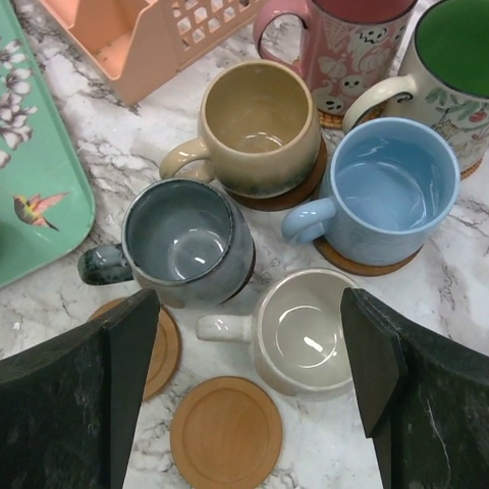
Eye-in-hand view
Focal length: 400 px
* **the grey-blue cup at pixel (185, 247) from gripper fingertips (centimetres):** 21.8
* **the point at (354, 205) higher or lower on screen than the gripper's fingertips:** higher
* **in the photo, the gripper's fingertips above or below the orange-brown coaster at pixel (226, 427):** above
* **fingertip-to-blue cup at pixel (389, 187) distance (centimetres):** 25.4
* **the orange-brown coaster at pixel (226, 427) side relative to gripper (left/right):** left
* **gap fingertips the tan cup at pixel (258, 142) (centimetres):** 26.0
